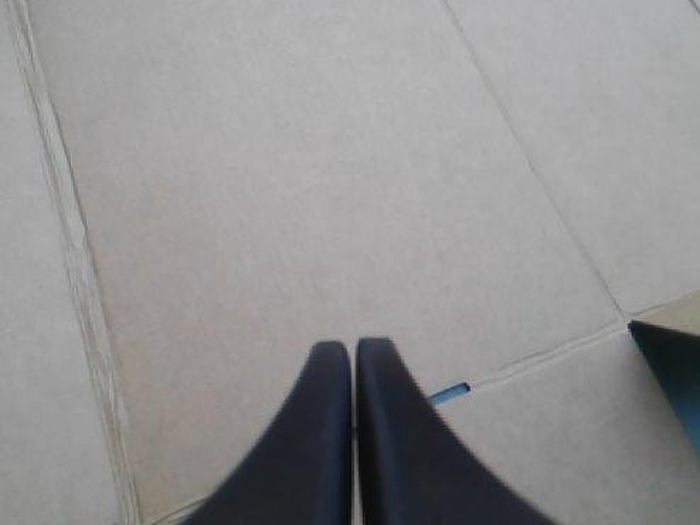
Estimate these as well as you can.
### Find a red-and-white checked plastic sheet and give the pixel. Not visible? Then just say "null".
null

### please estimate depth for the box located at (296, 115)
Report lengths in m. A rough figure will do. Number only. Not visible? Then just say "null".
0.29

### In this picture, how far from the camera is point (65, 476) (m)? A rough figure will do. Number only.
0.24

